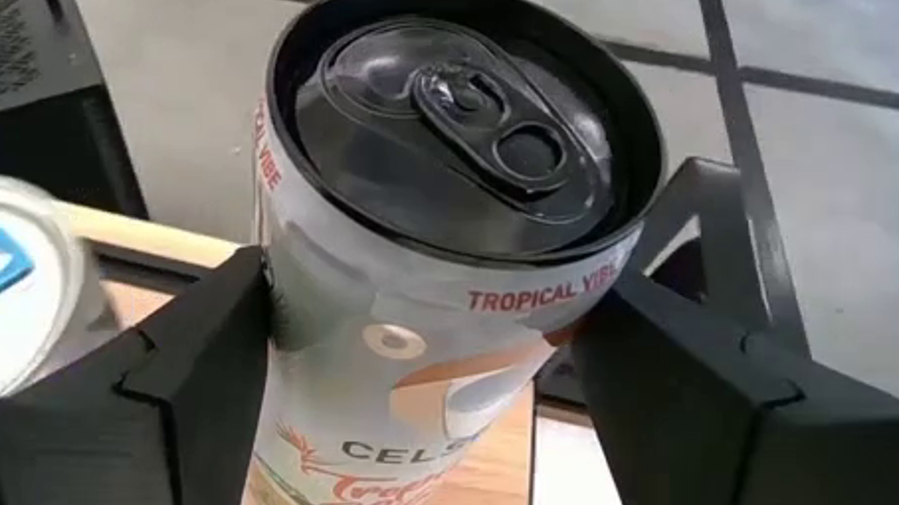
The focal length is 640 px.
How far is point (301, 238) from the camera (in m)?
0.079
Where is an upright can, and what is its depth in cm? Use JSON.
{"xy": [442, 284], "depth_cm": 7.3}
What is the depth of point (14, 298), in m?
0.113
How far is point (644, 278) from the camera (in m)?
0.092
